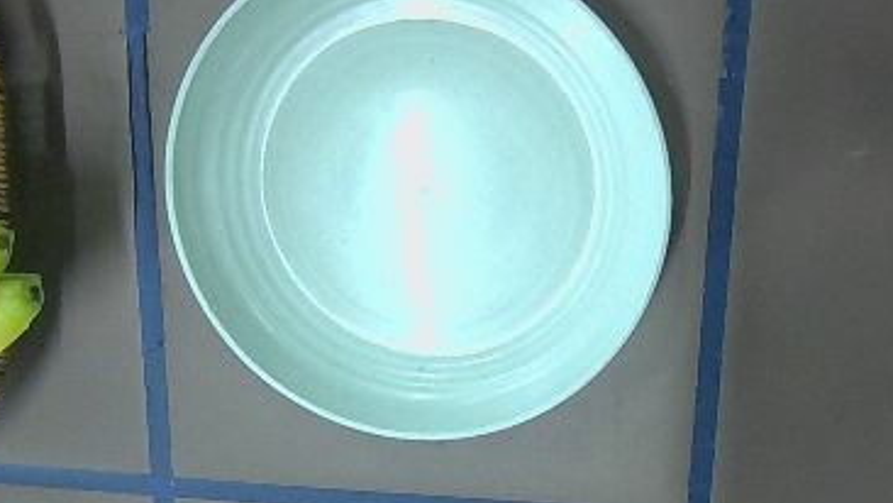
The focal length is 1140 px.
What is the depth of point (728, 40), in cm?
43.9
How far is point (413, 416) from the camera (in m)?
0.470
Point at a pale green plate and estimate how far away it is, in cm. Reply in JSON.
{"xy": [418, 174], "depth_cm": 45.6}
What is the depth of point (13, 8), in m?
0.458
